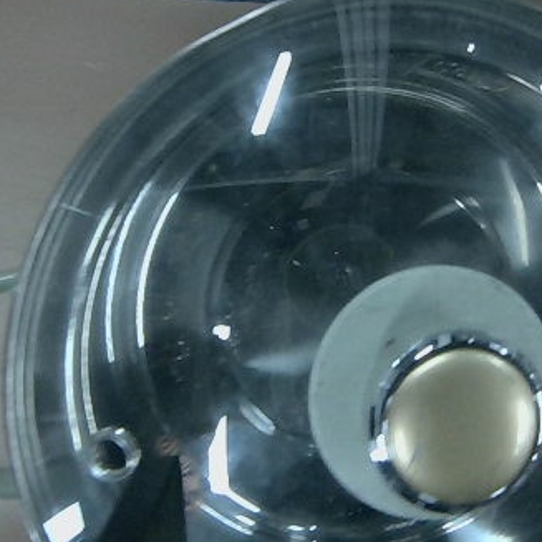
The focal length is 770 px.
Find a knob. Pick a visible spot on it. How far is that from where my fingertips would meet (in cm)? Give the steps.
Where the fingertips would meet: at (411, 470), depth ~ 16.0 cm
Knob: at (463, 416), depth ~ 18.5 cm
Forward = object depth - fingertip depth = 18.5 - 16.0 = 2.5 cm
Right of the fingertips ~ 1.4 cm
Down from the fingertips ~ -0.4 cm
Straight-line distance = sqrt(forward**2 + right**2 + down**2) = sqrt(2.5**2 + 1.4**2 + (-0.4)**2) = 2.9 cm
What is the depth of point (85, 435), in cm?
24.2
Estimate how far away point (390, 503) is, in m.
0.200
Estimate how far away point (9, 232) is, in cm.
35.6
